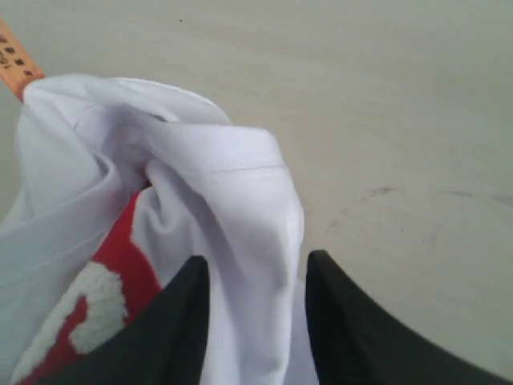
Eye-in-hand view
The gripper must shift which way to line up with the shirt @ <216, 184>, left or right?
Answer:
left
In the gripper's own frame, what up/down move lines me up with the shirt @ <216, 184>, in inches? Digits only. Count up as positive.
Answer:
0.9
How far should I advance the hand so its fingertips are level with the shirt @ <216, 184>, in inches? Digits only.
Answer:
1.1
